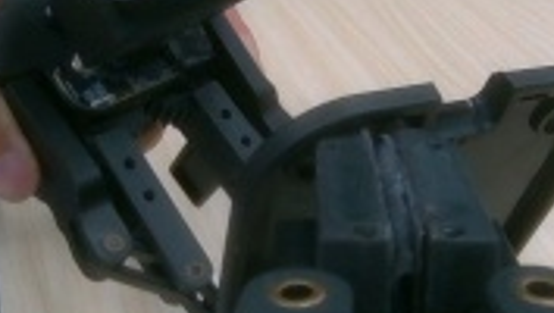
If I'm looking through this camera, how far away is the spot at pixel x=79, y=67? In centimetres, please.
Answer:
18.4cm
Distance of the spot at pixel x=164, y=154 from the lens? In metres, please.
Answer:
0.332m
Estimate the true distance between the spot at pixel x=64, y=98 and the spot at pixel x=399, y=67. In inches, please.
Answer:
10.6in
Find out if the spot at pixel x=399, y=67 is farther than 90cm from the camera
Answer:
nope
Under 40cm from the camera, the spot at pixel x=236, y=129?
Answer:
yep
